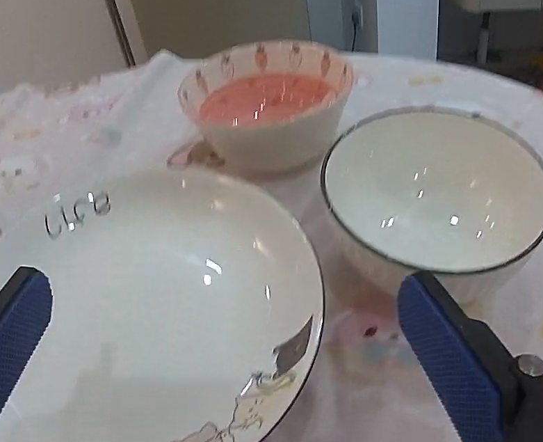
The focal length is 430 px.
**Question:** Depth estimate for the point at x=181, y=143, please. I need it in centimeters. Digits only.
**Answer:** 33.7

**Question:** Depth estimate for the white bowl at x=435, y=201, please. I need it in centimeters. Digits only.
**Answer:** 22.4

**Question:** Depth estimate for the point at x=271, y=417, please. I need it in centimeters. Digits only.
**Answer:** 15.3

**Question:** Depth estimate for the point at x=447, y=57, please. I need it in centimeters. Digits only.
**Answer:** 179.6

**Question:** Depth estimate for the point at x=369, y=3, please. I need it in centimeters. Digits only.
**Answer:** 129.5

